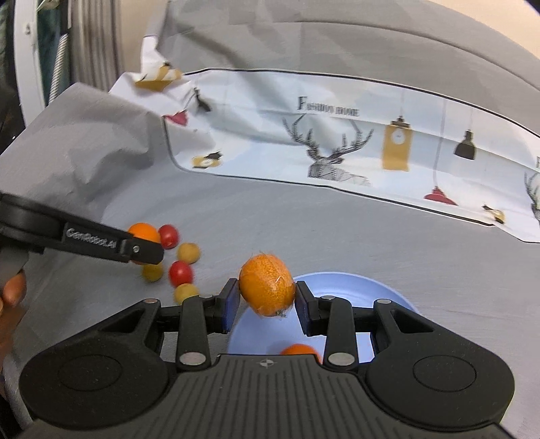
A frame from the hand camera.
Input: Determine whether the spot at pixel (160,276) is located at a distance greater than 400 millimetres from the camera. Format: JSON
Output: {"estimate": false}
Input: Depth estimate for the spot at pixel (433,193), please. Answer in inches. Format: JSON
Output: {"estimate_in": 17.3}
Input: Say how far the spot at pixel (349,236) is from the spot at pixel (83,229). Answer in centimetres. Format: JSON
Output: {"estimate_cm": 31.9}
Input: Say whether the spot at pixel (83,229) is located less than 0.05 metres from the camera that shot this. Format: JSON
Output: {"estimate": false}
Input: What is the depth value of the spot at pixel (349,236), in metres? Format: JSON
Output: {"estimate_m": 0.344}
